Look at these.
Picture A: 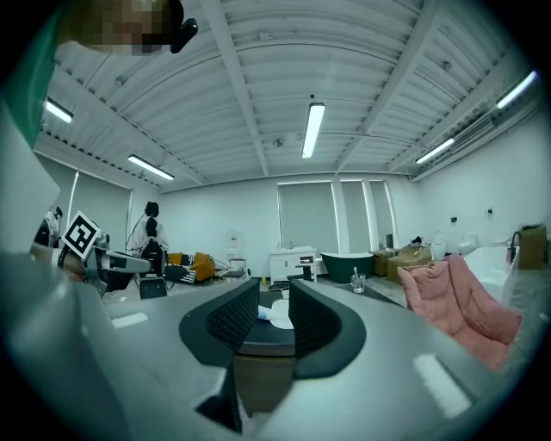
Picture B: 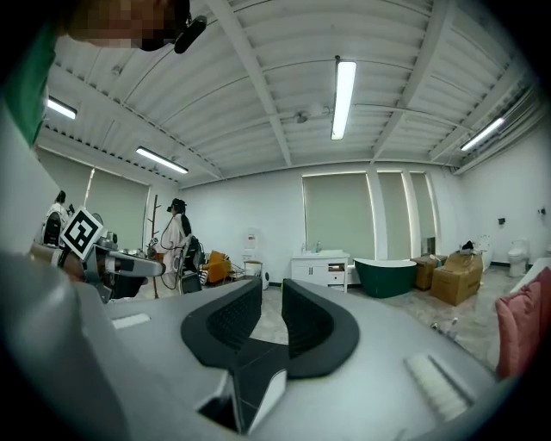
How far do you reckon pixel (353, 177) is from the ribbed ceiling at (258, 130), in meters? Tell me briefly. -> Around 2.3 m, point to point.
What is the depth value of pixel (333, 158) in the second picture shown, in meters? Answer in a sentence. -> I'd say 2.5 m.
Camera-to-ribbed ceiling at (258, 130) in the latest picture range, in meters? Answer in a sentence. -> It's about 2.0 m away.
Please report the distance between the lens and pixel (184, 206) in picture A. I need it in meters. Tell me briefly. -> About 3.6 m.
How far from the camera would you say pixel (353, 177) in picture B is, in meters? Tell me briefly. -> Maybe 2.6 m.
